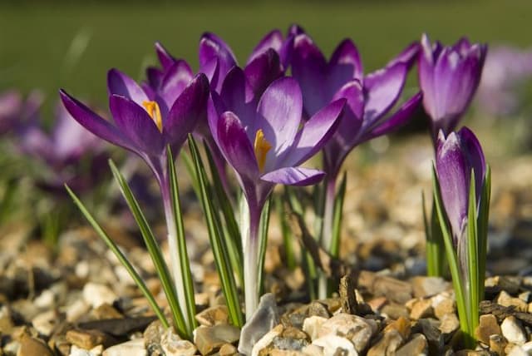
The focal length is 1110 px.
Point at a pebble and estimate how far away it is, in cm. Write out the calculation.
Pixel: (350, 328)
Endpoints: (322, 324), (374, 333)
Span in the image = √((374 - 322)² + (333 - 324)²) = 53 px
Physical span ≈ 2.2 cm
Depth = focal length · physical span / span in the image = 1110 · 2.2 / 53 = 46.1 cm
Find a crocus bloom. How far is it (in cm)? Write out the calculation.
Pixel: (268, 150)
Endpoints: (246, 314), (278, 80)
Span in the image = √((278 - 246)² + (314 - 80)²) = 236 px
Physical span ≈ 10.0 cm
Depth = focal length · physical span / span in the image = 1110 · 10.0 / 236 = 47.0 cm
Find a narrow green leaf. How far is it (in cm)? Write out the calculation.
Pixel: (217, 239)
Endpoints: (189, 135), (238, 326)
Span in the image = √((238 - 189)² + (326 - 135)²) = 197 px
Physical span ≈ 8.7 cm
Depth = focal length · physical span / span in the image = 1110 · 8.7 / 197 = 49.0 cm
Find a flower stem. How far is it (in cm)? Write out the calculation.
Pixel: (174, 251)
Endpoints: (164, 181), (187, 328)
Span in the image = √((187 - 164)² + (328 - 181)²) = 149 px
Physical span ≈ 6.6 cm
Depth = focal length · physical span / span in the image = 1110 · 6.6 / 149 = 49.2 cm
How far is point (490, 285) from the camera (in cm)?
53.2
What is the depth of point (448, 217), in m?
0.49
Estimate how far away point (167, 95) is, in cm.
49.3
